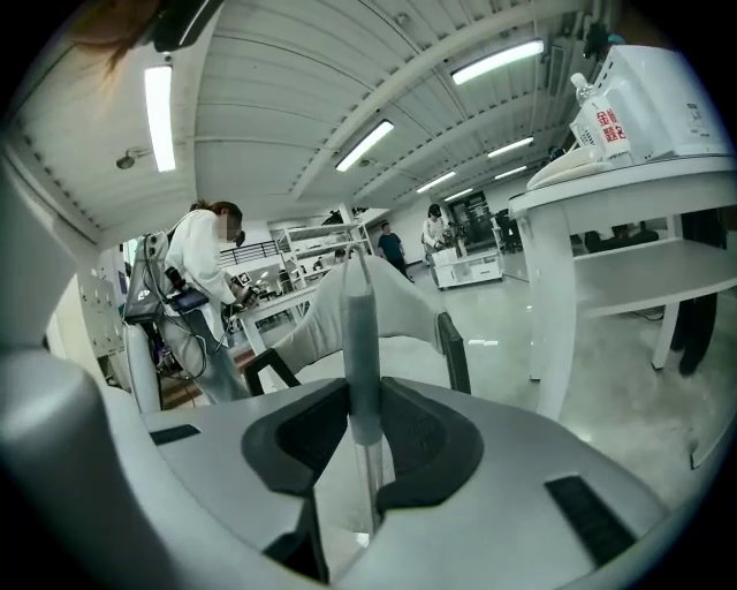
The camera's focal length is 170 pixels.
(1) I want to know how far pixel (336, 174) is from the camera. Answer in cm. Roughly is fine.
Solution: Estimated at 332 cm.
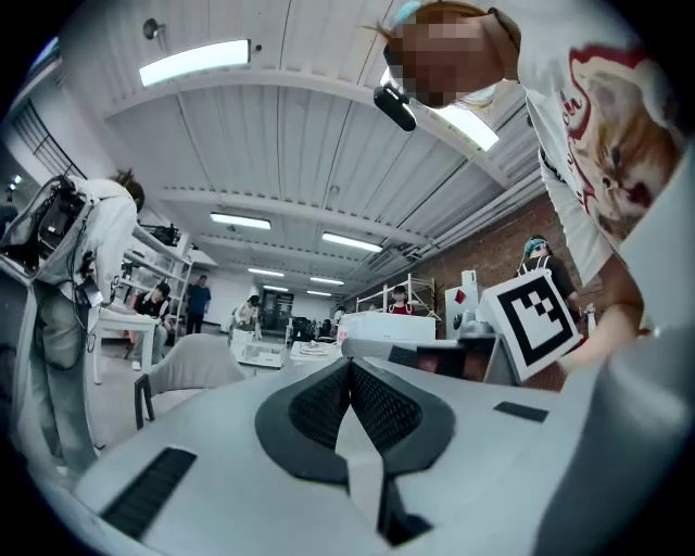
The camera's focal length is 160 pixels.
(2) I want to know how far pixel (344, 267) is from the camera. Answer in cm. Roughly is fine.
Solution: Estimated at 506 cm.
